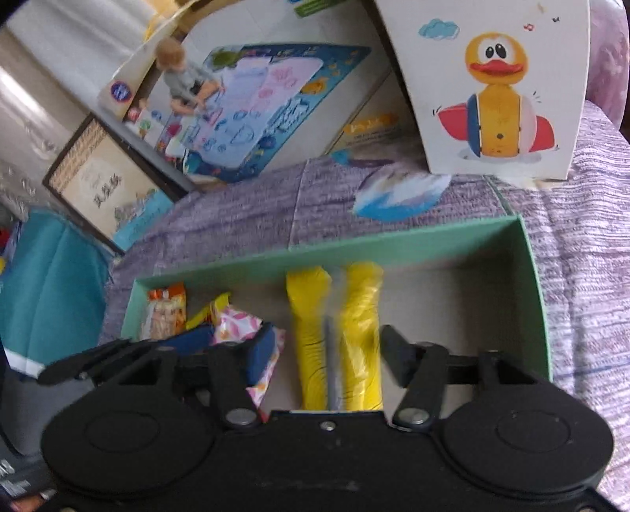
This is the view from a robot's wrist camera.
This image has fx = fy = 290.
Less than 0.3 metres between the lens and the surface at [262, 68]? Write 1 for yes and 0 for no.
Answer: 1
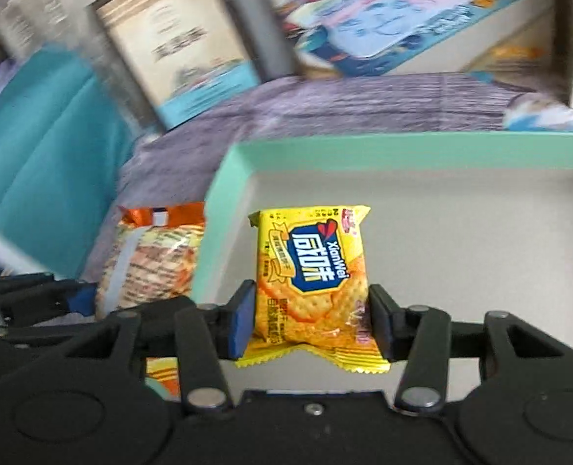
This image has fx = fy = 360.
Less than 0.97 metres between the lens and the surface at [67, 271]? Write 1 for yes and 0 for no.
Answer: 1
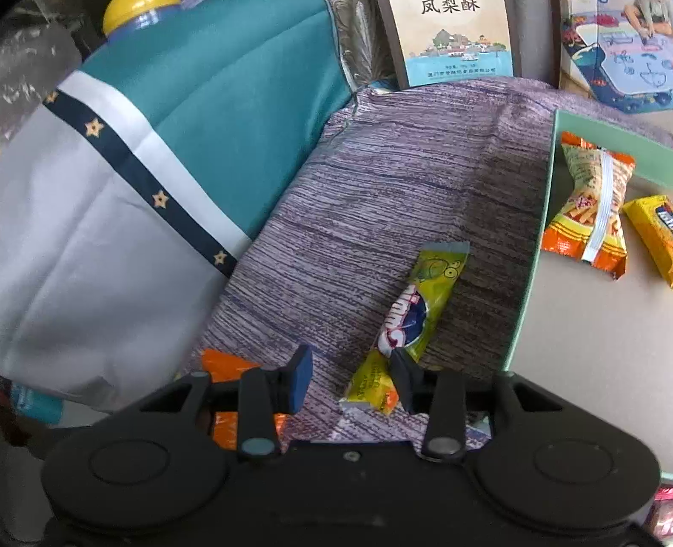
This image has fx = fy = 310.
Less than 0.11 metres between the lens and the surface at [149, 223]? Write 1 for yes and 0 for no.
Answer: 0
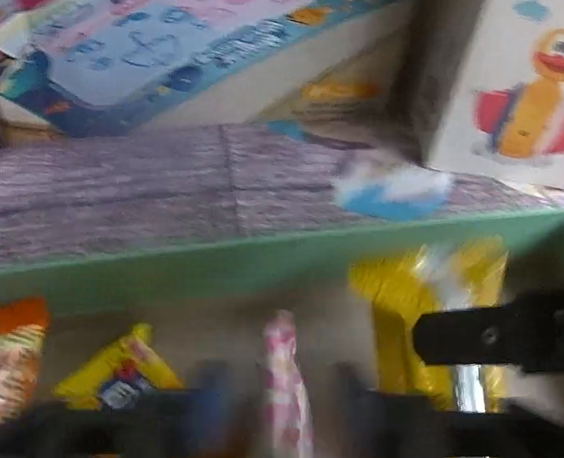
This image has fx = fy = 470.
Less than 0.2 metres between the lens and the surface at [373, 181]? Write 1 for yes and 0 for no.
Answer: 0
